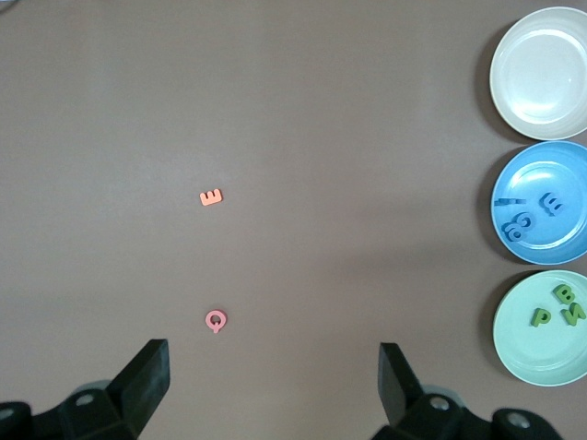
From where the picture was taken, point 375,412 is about 61cm away.
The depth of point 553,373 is 60cm.
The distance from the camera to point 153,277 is 59cm.
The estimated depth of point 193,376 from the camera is 61cm.
